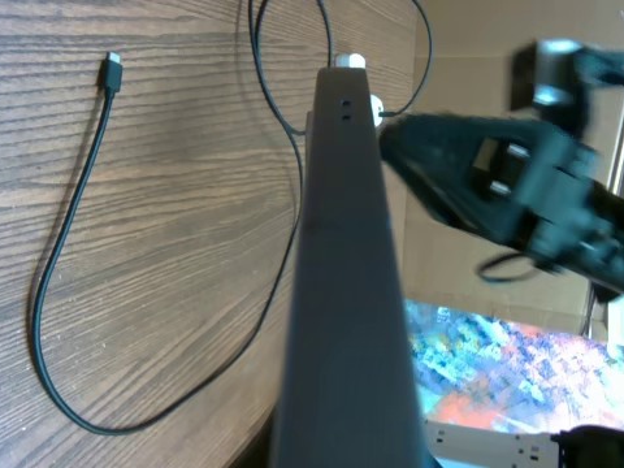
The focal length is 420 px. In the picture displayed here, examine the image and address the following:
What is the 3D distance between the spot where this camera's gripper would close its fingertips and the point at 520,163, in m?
0.180

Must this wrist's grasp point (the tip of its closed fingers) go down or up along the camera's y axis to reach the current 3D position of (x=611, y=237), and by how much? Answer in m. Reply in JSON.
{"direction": "up", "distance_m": 0.032}

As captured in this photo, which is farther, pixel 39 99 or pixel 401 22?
pixel 401 22

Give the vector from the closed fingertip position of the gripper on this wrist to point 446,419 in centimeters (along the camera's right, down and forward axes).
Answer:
(37.6, 49.2, 107.1)

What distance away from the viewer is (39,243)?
289mm

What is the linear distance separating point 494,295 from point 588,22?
0.613m

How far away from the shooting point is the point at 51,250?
29.7 centimetres

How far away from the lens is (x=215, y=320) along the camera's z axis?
1.495ft

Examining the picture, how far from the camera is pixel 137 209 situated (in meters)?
0.352

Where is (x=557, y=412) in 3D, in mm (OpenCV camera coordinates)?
(616, 450, 1005)

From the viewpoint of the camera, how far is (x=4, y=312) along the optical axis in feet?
0.908

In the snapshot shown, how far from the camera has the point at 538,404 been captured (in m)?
1.025

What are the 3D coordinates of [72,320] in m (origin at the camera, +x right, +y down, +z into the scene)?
(-0.172, 0.062, 0.316)

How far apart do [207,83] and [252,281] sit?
0.734 ft

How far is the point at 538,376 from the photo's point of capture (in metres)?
1.008

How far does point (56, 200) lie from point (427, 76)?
84.7 cm

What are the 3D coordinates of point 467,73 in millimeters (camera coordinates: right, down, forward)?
(341, -352, 898)

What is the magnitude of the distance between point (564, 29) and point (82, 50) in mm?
870

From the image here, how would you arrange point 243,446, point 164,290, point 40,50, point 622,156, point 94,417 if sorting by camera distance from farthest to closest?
point 622,156
point 243,446
point 164,290
point 94,417
point 40,50

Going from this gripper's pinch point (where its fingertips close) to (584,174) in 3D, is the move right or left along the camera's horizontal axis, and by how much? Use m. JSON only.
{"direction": "right", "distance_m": 0.142}

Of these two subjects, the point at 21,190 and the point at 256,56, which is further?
the point at 256,56

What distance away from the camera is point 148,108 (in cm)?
34.7

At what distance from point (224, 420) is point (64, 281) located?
0.884ft

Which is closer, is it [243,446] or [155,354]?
[155,354]

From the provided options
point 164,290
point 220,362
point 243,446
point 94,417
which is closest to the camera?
point 94,417

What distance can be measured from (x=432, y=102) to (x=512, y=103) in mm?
703

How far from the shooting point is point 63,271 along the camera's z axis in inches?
12.04
